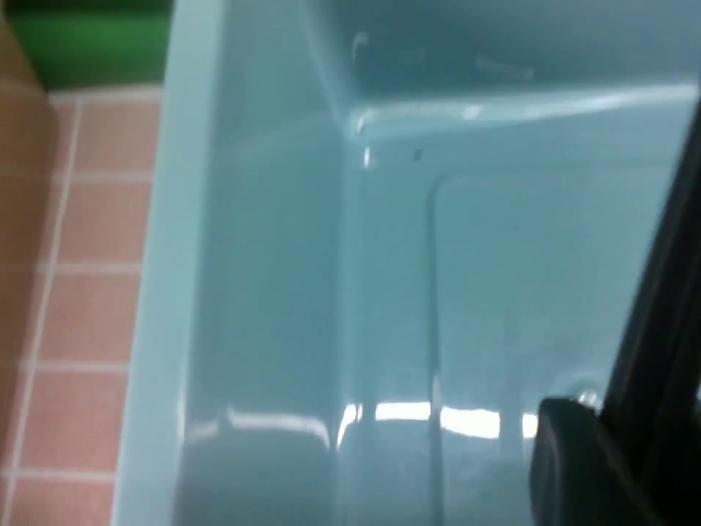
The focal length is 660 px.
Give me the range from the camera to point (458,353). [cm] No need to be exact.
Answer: 20 centimetres
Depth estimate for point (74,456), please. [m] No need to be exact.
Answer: 0.22 metres
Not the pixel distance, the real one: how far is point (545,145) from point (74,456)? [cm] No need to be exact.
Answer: 18 centimetres
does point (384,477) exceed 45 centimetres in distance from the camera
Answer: No
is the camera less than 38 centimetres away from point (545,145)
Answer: Yes
